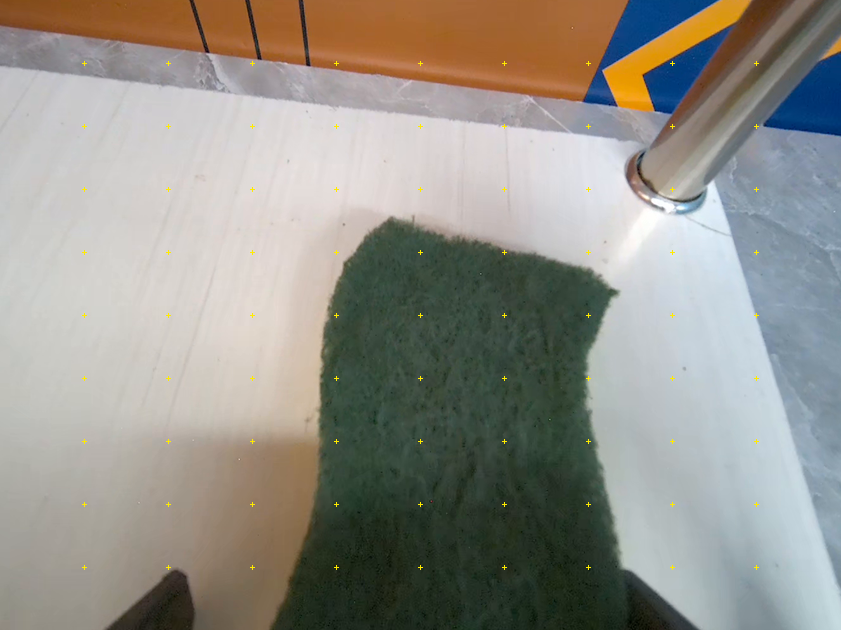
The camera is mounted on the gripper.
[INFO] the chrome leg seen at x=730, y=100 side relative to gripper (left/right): Right
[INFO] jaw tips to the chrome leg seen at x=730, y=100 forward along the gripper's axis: 86 millimeters
